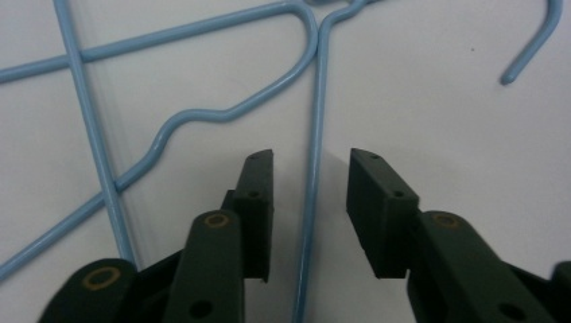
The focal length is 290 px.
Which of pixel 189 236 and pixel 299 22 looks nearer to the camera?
pixel 189 236

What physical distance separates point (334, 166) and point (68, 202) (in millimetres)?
107

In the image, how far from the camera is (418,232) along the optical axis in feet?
0.222

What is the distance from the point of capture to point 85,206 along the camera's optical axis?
0.376ft

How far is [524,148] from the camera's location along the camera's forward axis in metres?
0.119

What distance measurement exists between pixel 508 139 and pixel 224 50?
4.84 inches

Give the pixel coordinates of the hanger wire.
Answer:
(317, 135)

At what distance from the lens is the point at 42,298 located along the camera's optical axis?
0.112m

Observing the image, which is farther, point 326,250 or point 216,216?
point 326,250

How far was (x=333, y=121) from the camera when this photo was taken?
0.120 metres

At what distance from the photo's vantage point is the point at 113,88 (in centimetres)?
12.0

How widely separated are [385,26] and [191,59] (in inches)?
3.26

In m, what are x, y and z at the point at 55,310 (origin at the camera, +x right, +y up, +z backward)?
(-0.037, -0.024, -0.047)

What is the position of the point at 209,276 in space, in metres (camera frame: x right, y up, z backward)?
(-0.013, -0.020, -0.051)

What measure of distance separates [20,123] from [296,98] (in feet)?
0.370

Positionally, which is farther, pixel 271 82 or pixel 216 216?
pixel 271 82

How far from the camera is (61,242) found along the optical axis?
114 millimetres

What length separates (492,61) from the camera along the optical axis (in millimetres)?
123
